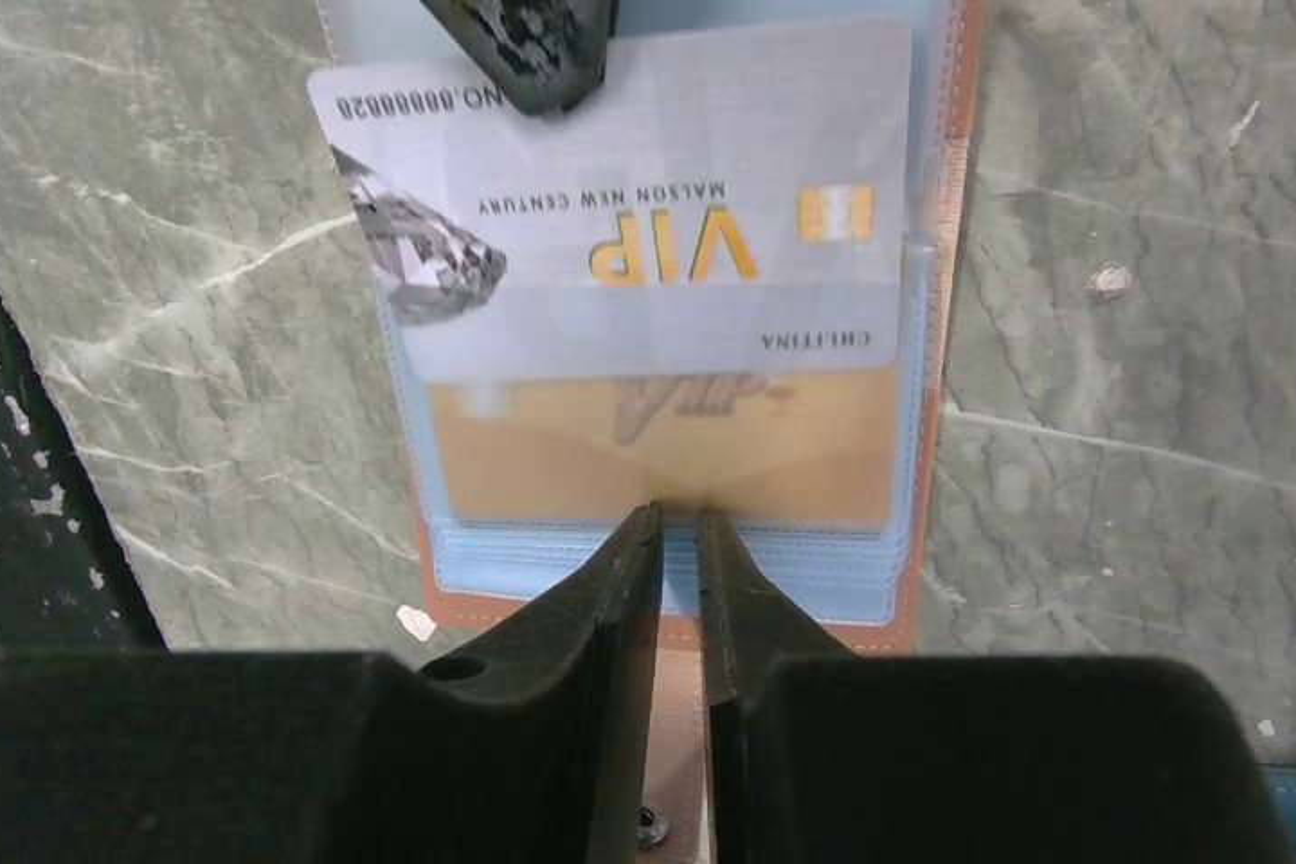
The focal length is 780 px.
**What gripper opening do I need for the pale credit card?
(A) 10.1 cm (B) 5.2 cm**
B

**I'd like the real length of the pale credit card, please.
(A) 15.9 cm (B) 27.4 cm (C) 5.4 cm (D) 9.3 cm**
D

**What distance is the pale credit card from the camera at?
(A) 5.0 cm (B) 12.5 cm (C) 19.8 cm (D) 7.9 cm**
B

